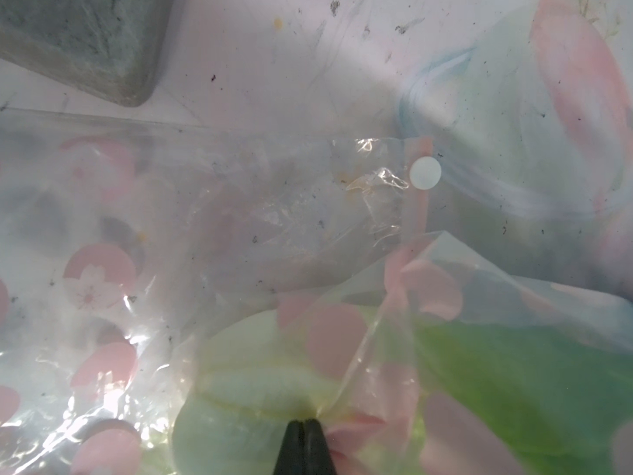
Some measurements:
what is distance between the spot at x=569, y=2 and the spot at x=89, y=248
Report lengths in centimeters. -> 33.2 centimeters.
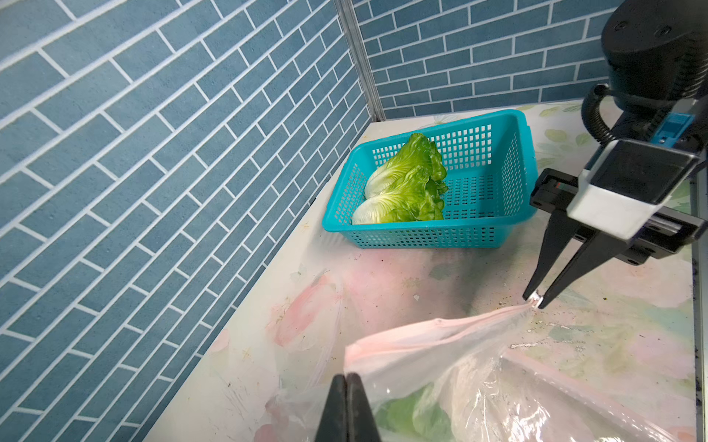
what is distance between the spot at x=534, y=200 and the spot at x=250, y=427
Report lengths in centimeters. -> 51.8 centimeters.
